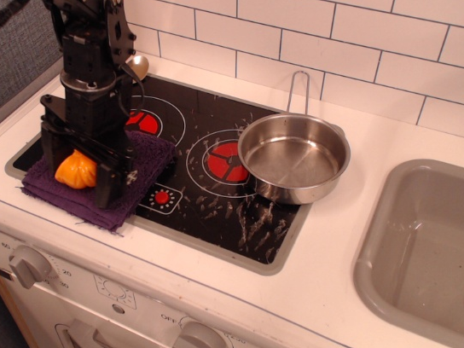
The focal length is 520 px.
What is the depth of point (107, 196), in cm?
41.1
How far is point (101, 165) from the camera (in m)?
0.395
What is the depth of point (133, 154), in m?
0.386
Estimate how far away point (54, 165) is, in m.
0.441
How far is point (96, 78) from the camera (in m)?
0.367
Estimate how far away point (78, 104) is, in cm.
38.3
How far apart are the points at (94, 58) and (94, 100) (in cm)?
3.4
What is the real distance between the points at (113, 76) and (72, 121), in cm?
5.1
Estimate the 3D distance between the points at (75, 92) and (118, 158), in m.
0.058
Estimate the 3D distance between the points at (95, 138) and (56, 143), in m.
0.055
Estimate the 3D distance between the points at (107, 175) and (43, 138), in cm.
7.7
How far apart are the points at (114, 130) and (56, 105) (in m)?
0.056
